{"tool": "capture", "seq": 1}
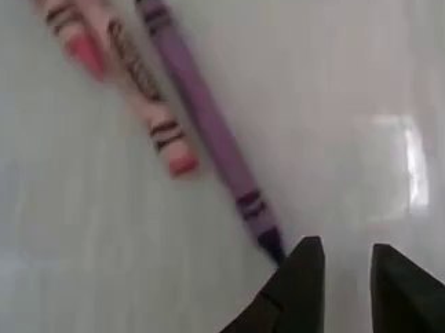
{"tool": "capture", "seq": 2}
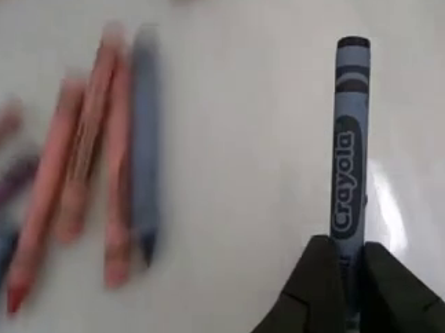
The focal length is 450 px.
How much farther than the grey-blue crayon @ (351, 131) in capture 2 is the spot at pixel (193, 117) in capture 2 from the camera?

About 10.5 cm.

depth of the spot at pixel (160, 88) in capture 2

About 20.6 cm.

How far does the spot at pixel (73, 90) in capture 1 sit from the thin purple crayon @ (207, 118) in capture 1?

About 4.0 cm.

